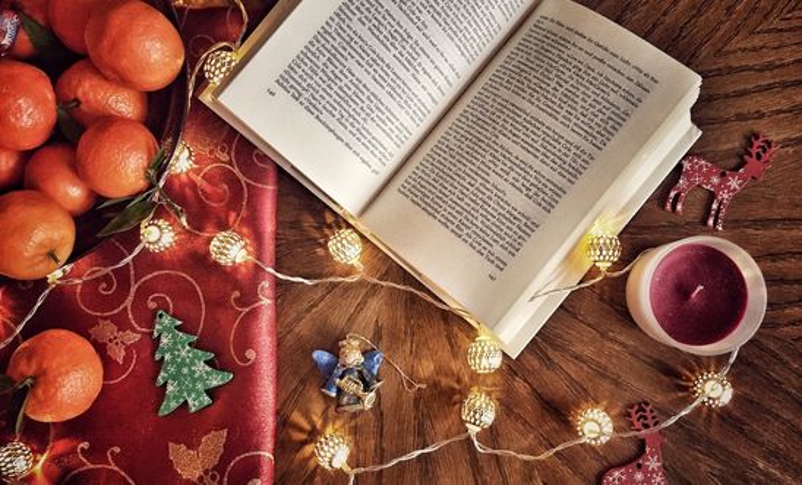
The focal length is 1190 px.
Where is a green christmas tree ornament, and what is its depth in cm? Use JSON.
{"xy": [183, 368], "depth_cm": 79.3}
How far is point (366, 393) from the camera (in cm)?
78.2
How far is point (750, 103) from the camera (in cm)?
79.8
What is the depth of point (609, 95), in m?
0.770
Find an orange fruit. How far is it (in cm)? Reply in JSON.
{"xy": [57, 374], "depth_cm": 74.5}
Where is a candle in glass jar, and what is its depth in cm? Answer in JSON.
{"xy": [697, 295], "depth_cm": 76.4}
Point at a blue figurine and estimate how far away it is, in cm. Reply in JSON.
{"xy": [350, 375], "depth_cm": 78.2}
